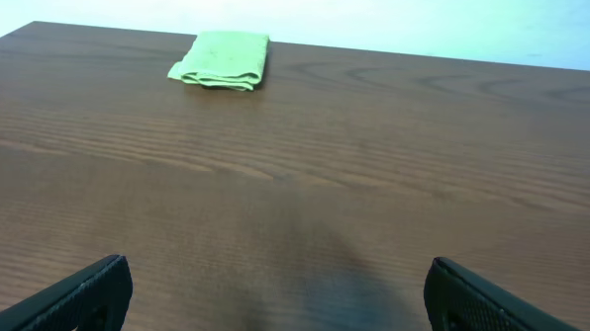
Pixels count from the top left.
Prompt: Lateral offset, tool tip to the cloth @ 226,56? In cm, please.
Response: 7.4 to the left

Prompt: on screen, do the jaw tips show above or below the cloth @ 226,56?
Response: below

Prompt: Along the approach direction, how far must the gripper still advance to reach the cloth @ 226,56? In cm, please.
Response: 41.9

